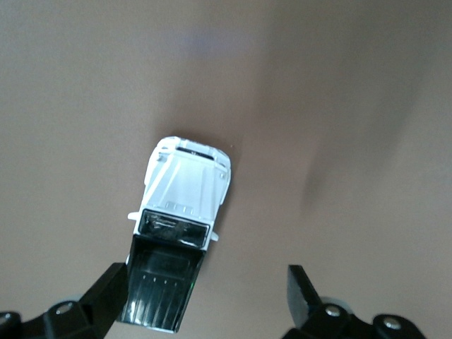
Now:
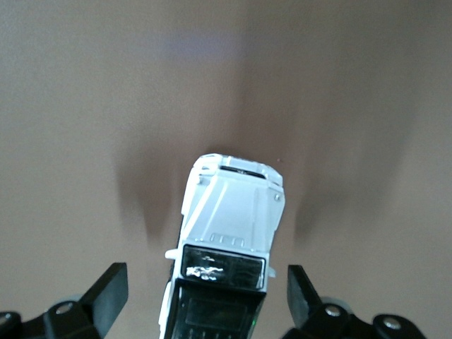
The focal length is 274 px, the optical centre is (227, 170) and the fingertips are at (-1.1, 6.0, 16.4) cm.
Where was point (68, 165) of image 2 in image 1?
[51, 138]
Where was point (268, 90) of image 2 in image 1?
[224, 87]
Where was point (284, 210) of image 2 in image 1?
[230, 188]
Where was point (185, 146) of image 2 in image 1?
[153, 129]
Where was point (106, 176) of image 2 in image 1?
[85, 149]
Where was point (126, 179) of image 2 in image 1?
[101, 153]
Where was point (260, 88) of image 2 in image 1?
[218, 85]
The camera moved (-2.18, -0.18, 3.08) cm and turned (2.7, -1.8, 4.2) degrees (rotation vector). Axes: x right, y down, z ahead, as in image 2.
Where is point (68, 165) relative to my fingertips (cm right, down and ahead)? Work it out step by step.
In image 1: (51, 138)
Lens distortion: small
With the camera's turn undone = (51, 138) rotated by (-2.7, 1.8, -4.2) degrees = (62, 164)
Disparity in x = 62 - 68 = -6 px, too small to triangulate
Depth by eye: about 15.7 cm
Right of the camera = (x - centre x) * depth / focal length = (68 - 227) * 15.7 / 274 = -9.1 cm
Down from the camera = (y - centre y) * depth / focal length = (165 - 170) * 15.7 / 274 = -0.3 cm
Offset = (right, down, depth) - fingertips = (-9.1, -0.3, 15.7) - (-1.1, 6.0, 16.4) = (-8.0, -6.3, -0.7) cm
Is that point where the fingertips would close? no
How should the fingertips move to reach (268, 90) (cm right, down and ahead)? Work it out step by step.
In image 1: (224, 87)
Lens distortion: small
With the camera's turn undone = (224, 87) rotated by (-2.7, 1.8, -4.2) degrees = (227, 101)
Disparity in x = 227 - 268 = -41 px
Pixels from centre = 227 - 227 = 0 px
Depth = (focal length * move right - pixels from centre * move ahead) / disparity = (274 * (-2.18) - 0 * 3.08) / (-41) = (-597.32 - 0) / (-41) = -597.32 / (-41) = 14.6 cm
Right of the camera = (x - centre x) * depth / focal length = (268 - 227) * 14.6 / 274 = 2.2 cm
Down from the camera = (y - centre y) * depth / focal length = (90 - 170) * 14.6 / 274 = -4.3 cm
Offset = (right, down, depth) - fingertips = (2.2, -4.3, 14.6) - (-1.1, 6.0, 16.4) = (3.3, -10.3, -1.8) cm
Is that point where the fingertips would close? no
